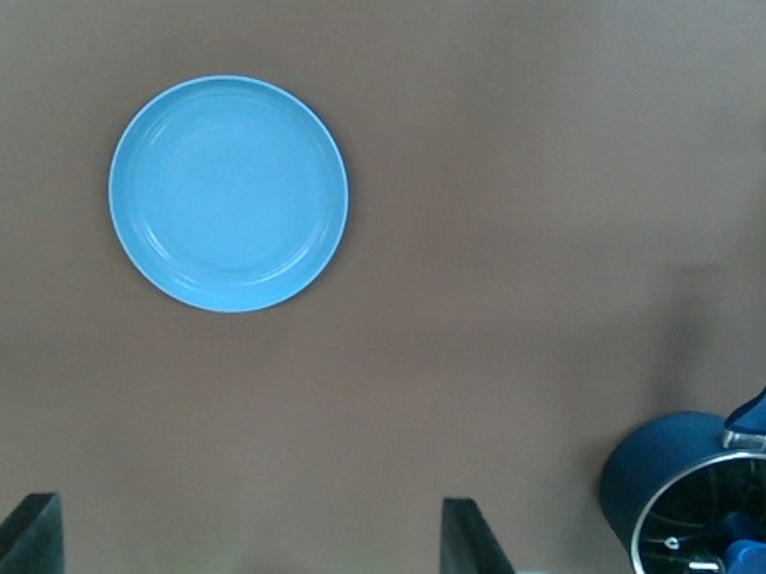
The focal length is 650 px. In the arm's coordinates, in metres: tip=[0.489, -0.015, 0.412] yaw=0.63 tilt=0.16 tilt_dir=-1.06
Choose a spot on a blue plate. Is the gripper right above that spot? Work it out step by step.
Blue plate: at (227, 192)
Going straight down, the gripper lands at: (291, 216)
Offset right in the image ≈ -0.055 m
Offset up in the image ≈ 0.023 m
Image right, in the arm's axes = (cos(yaw), sin(yaw)) = (cos(0.63), sin(0.63)) = (0.808, 0.589)
Image up, in the arm's axes = (-sin(yaw), cos(yaw)) = (-0.589, 0.808)
Move = offset right × image right + offset up × image up = -0.055 × (0.808, 0.589) + 0.023 × (-0.589, 0.808) = (-0.058, -0.014) m
Goal = tip + move = (0.489, -0.015) + (-0.058, -0.014) = (0.431, -0.029) m
Length of the move = √((-0.058)² + (-0.014)²) = 0.060 m
Lined up (within 0.02 m)? 0.060 ≥ 0.02, so no
